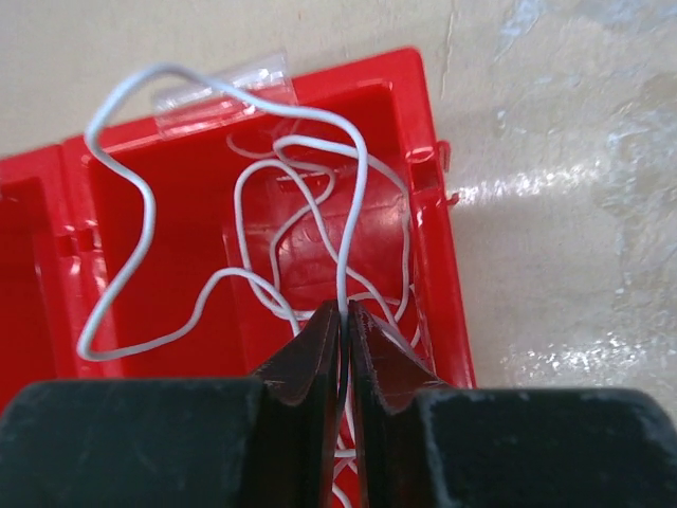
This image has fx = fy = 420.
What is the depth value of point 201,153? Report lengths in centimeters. 13.9 cm
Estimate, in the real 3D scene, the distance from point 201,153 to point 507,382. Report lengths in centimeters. 15.7 cm
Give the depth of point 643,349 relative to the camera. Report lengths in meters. 0.171 m
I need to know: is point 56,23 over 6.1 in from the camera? yes
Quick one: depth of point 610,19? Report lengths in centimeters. 16.5 cm
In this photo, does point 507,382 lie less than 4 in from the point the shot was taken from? no
